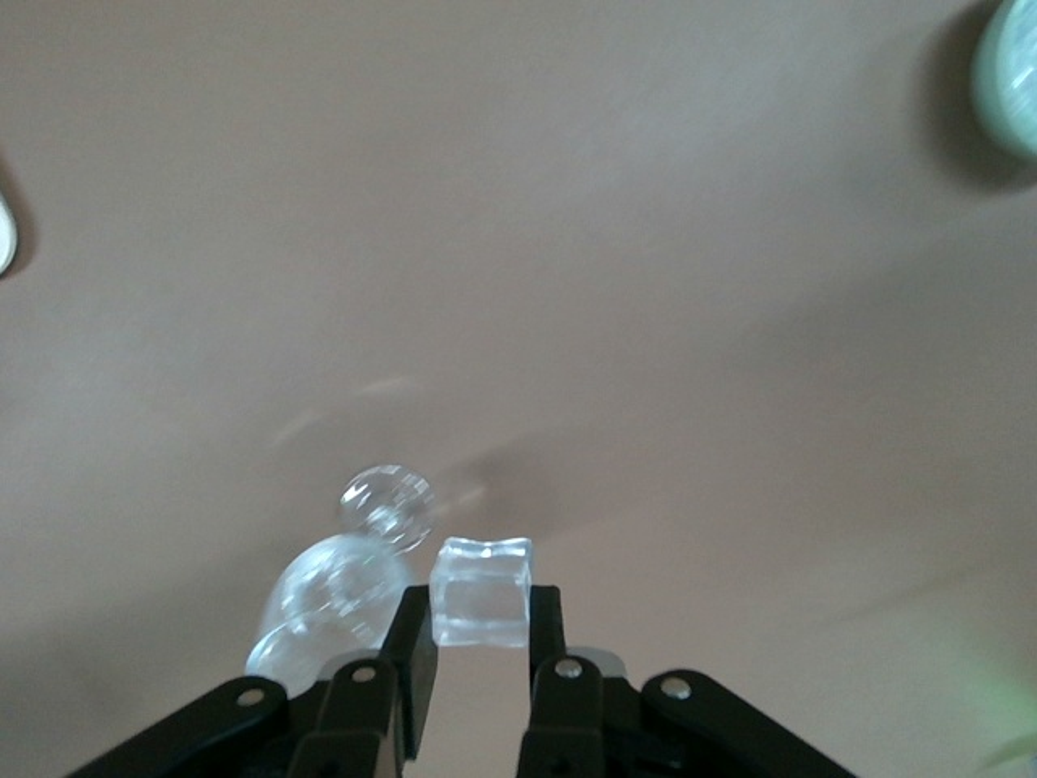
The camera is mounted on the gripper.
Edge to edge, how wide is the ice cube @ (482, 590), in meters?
I'd put it at 0.024 m.
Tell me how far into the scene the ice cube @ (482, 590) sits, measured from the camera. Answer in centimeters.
15.1 cm.
